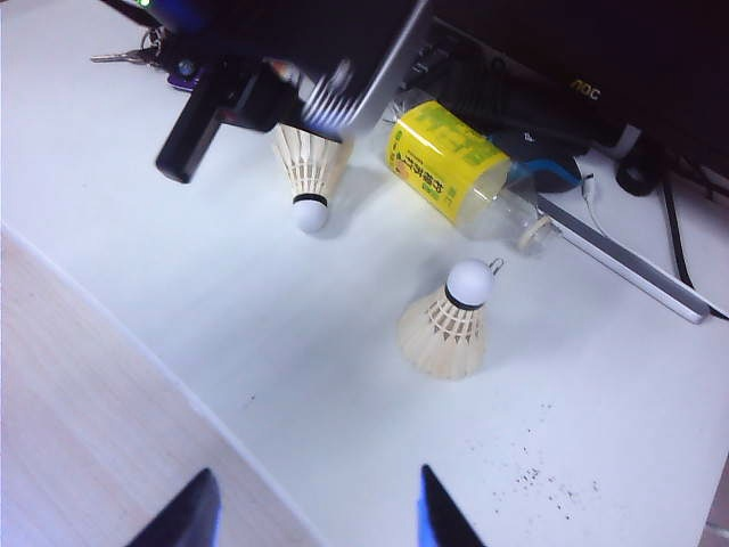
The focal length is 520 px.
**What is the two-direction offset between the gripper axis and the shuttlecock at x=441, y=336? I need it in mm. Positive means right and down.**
[49, 125]

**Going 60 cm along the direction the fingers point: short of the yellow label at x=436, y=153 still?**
no

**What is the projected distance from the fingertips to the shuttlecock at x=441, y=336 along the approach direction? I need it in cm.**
19.7

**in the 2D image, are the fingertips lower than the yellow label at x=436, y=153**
yes

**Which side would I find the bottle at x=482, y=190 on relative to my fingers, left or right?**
right

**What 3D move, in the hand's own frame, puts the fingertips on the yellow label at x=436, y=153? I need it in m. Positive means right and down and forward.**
[0.053, 0.049, 0.325]

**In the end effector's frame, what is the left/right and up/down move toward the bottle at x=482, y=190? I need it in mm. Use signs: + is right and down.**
[87, 72]

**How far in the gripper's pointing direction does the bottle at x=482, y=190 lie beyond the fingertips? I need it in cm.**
30.8

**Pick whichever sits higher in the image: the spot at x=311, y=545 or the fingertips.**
the fingertips

